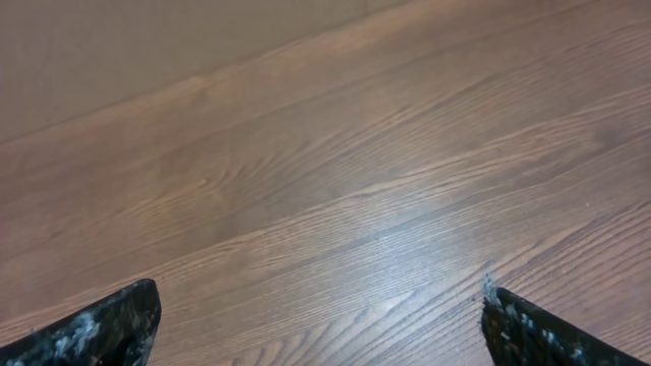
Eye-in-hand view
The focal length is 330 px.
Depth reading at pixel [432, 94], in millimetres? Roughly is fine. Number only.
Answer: 577
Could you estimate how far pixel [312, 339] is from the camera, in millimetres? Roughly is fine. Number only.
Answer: 424
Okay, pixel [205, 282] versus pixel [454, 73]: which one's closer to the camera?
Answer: pixel [205, 282]
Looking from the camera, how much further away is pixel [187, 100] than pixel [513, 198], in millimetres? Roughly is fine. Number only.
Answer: 171
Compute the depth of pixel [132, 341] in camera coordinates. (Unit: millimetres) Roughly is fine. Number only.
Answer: 82
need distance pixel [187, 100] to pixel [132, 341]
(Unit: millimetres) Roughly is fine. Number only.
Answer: 640
